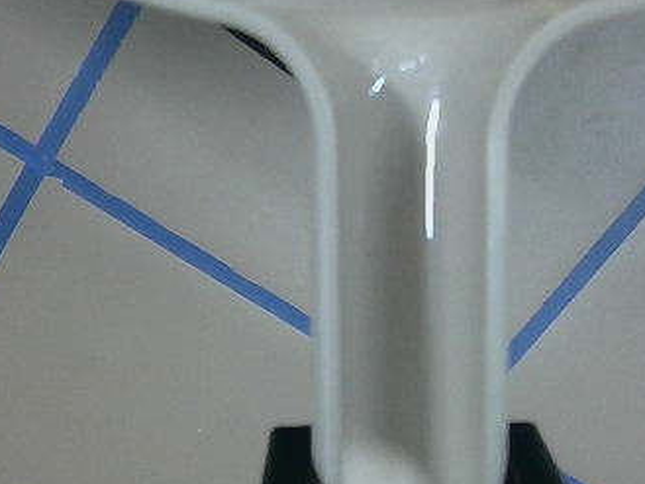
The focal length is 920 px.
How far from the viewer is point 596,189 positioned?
0.415m

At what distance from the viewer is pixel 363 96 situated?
0.503 ft

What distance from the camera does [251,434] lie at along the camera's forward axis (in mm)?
456

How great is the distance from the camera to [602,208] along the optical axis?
417 millimetres

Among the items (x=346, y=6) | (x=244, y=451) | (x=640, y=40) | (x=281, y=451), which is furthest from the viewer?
(x=244, y=451)

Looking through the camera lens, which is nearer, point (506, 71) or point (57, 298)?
point (506, 71)

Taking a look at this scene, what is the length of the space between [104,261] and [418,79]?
0.304 m

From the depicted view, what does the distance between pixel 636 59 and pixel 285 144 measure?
15.7 centimetres

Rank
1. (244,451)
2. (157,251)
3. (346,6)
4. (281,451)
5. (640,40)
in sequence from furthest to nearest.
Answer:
(244,451)
(157,251)
(640,40)
(346,6)
(281,451)

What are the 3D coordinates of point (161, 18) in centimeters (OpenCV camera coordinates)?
(-6.8, -9.5, 39.7)

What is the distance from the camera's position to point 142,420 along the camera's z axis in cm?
45.7

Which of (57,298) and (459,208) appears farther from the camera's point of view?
(57,298)

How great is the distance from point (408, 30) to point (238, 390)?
0.317 m

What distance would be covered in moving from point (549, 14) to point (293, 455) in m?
0.084

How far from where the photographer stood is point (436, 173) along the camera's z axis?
152 millimetres

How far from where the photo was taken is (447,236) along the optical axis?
0.151 m

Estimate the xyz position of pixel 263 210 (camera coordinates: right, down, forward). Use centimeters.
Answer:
(-2.7, -1.4, 42.2)

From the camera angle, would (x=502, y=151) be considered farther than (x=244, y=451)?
No

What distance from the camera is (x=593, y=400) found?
0.448m

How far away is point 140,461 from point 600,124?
27.7cm

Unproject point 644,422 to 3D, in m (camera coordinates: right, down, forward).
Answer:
(0.160, 0.090, 0.451)

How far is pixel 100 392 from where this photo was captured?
17.87 inches
